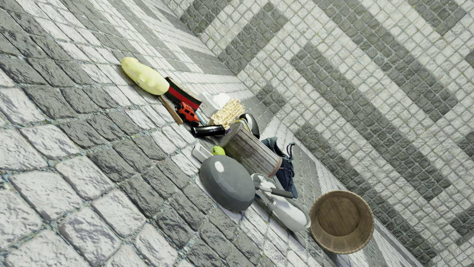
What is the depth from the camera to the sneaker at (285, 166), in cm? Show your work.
Opposite edges: (270, 137), (296, 199)
Real size parallel to the image plane ≈ 26.6 cm
Size in the image = √((296 − 270)² + (199 − 137)²) = 67 px
Focal length ≈ 340 px
Depth = focal length × real size ÷ size in the image = 340 × 26.6 ÷ 67 = 135.0 cm
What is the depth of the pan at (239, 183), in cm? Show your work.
Opposite edges: (218, 154), (291, 198)
Real size parallel to the image plane ≈ 24.9 cm
Size in the image = √((291 − 218)² + (198 − 154)²) = 85 px
Depth = focal length × real size ÷ size in the image = 340 × 24.9 ÷ 85 = 99.6 cm
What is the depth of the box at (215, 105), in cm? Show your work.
Opposite edges: (198, 97), (230, 97)
Real size parallel to the image plane ≈ 13.9 cm
Size in the image = 230 − 198 = 32 px
Depth = focal length × real size ÷ size in the image = 340 × 13.9 ÷ 32 = 147.7 cm
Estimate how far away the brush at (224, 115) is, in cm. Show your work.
Opposite edges: (208, 125), (235, 98)
Real size parallel to the image plane ≈ 14.9 cm
Size in the image = √((235 − 208)² + (125 − 98)²) = 38 px
Depth = focal length × real size ÷ size in the image = 340 × 14.9 ÷ 38 = 133.3 cm
